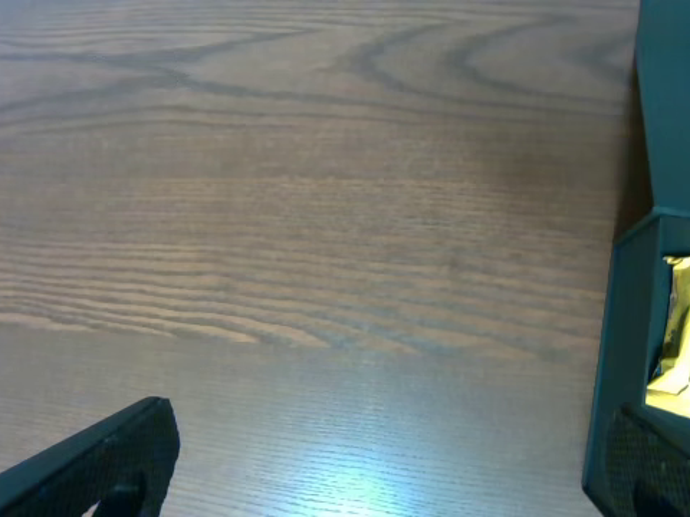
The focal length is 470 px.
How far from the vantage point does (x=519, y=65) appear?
0.380 m

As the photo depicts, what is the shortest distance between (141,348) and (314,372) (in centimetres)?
15.7

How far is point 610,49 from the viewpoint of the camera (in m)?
0.363

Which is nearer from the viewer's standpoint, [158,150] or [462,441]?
[462,441]

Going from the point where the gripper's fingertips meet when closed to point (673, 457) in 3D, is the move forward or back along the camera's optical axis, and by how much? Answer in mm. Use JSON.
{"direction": "back", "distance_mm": 27}

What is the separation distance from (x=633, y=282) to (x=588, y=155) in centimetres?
11.8

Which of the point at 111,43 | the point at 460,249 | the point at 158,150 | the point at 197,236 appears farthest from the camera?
the point at 111,43

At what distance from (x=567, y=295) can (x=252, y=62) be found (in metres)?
0.347

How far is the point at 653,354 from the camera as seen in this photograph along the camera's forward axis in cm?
30.3

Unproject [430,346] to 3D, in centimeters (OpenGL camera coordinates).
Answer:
(6.6, -6.8, -35.5)

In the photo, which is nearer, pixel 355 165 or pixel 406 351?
pixel 406 351

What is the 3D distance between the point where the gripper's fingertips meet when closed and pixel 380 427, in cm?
27.6

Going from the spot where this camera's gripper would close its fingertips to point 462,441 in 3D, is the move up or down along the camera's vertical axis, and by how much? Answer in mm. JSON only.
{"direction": "down", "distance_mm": 101}

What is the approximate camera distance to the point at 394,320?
0.366 m

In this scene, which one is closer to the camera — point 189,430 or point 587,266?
point 587,266

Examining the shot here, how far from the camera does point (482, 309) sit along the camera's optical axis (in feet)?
1.150

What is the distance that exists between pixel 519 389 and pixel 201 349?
0.258 metres

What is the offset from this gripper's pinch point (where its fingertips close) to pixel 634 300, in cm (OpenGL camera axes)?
(17.4, 0.7, -18.2)

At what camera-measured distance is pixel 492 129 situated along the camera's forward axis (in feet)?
1.232

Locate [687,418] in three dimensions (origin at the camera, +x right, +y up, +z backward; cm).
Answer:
(23.4, -11.0, -29.6)

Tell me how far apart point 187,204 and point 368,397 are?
9.22 inches

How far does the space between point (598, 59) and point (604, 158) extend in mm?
87

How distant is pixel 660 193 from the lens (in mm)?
262

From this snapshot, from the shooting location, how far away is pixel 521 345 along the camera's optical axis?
338 millimetres

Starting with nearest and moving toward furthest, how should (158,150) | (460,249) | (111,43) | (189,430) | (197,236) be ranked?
(460,249), (189,430), (197,236), (158,150), (111,43)

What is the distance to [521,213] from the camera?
1.171ft

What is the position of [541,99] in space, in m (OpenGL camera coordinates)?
(0.161, 0.131, -0.370)
